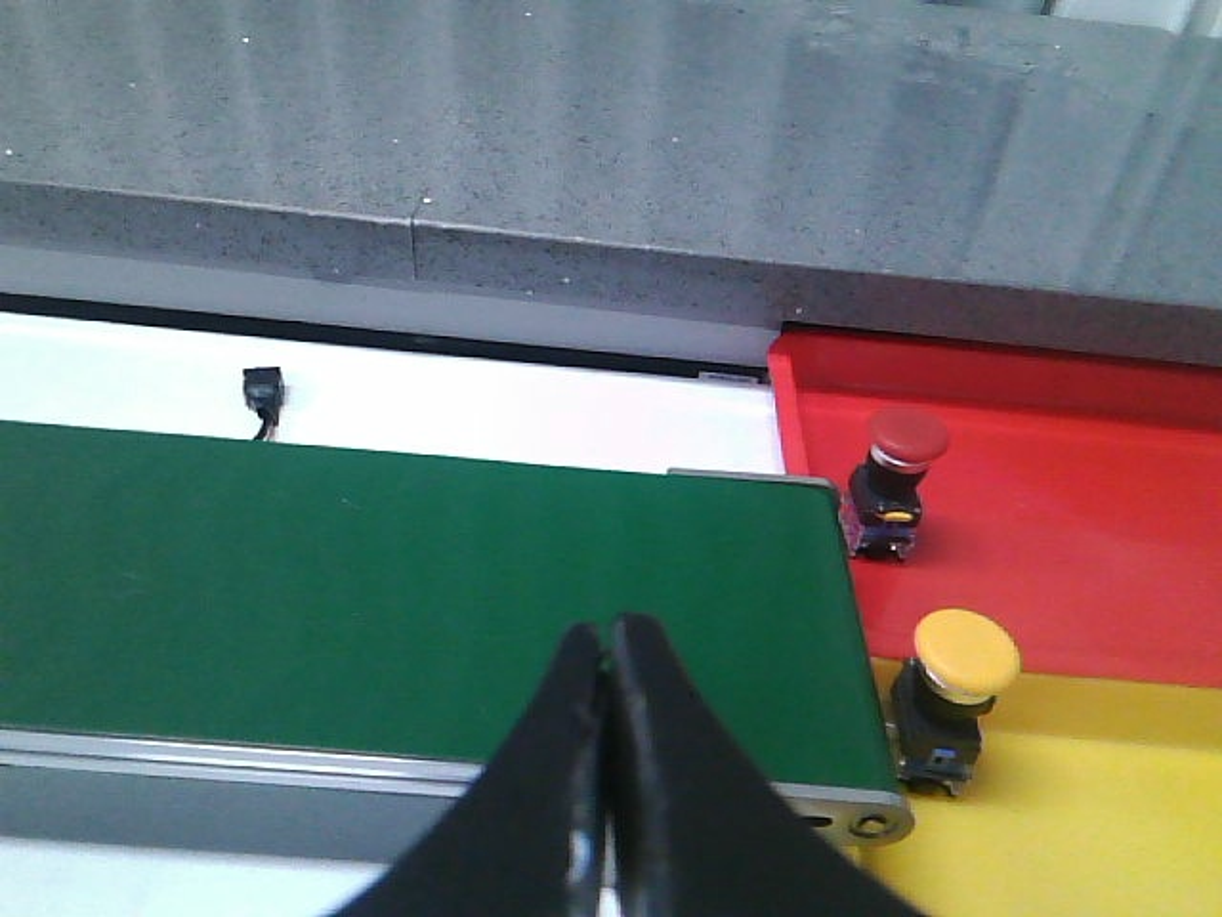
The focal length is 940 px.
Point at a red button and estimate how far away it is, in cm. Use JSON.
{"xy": [909, 434], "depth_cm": 44.7}
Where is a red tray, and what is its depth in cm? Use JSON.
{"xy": [1072, 526], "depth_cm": 51.7}
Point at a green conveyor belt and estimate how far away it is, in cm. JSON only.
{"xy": [218, 591], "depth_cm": 35.3}
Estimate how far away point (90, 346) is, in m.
0.58
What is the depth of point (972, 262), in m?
0.55
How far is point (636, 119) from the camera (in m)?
0.69
